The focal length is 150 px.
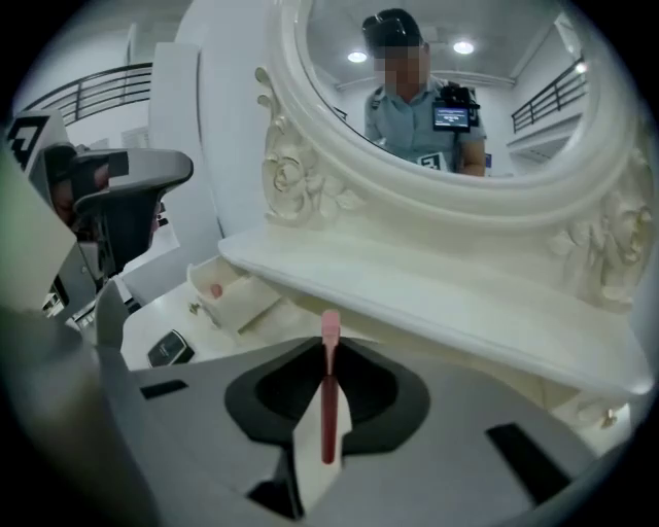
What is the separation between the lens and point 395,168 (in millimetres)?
139

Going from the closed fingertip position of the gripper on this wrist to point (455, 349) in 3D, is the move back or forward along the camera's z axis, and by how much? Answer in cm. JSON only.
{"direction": "back", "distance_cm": 2.5}

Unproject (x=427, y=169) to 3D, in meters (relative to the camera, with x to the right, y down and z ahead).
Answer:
(0.099, -0.090, 0.126)

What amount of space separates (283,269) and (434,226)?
17.4 centimetres

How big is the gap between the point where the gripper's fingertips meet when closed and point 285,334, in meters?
0.114

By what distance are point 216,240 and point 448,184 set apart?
37.70 inches

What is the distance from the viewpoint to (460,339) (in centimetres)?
7.8

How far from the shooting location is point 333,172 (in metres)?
0.192

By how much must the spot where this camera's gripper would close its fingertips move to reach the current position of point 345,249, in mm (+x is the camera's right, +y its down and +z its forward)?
(29, -66, 93)

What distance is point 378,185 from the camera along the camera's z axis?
6.21 inches

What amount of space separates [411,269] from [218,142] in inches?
28.94

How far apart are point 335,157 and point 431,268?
0.171m

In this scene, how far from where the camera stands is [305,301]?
23.7 centimetres

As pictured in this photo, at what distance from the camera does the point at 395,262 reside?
0.164 m

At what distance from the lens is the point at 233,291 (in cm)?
16.8

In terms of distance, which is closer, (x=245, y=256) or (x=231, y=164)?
(x=245, y=256)

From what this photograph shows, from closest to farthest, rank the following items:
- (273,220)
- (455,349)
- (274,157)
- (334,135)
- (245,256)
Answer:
(455,349), (334,135), (245,256), (274,157), (273,220)

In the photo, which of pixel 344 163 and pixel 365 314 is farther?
pixel 344 163

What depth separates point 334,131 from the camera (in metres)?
0.153

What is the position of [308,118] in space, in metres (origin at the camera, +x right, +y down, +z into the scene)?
(-0.027, -0.183, 0.160)

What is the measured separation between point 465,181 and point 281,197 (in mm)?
269

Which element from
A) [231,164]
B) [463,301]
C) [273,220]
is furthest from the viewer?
[231,164]

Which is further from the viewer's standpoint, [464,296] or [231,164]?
[231,164]

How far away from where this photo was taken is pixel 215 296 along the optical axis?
0.222 meters

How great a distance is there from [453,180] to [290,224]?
0.850ft

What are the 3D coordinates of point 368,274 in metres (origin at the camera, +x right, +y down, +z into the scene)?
(0.039, 0.015, 0.150)

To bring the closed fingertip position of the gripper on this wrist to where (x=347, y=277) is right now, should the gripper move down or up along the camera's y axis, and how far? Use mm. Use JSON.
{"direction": "up", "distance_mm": 36}
